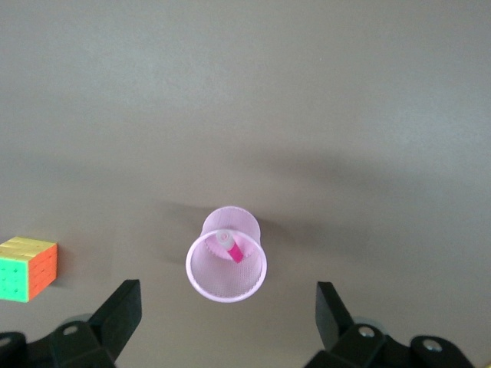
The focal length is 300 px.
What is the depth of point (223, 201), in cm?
41.4
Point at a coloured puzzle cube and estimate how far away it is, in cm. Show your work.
Location: (28, 269)
Endpoints: (29, 238), (29, 300)
Apparent span = 300 − 238 = 62 px
True span ≈ 8.6 cm
Depth = focal length × true span / apparent span = 300 × 8.6 / 62 = 41.6 cm
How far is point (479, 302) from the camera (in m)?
0.45
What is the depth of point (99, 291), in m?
0.45
